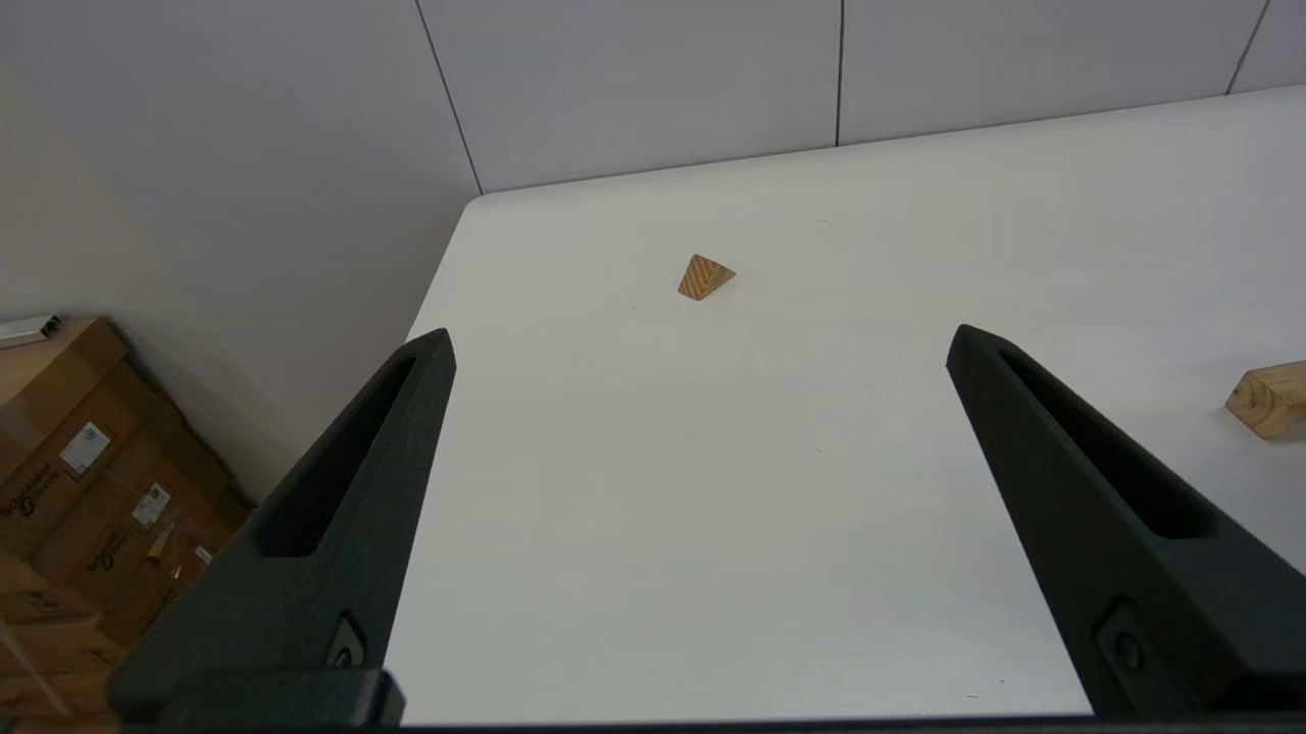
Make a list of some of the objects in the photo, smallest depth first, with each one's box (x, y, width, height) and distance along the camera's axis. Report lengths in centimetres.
- wooden block: [679, 254, 57, 47]; 55.0 cm
- brown cardboard box: [0, 319, 127, 164]; 83.5 cm
- brown cardboard box: [0, 363, 158, 197]; 84.0 cm
- brown cardboard box: [30, 397, 159, 213]; 89.1 cm
- brown cardboard box: [10, 617, 119, 58]; 93.7 cm

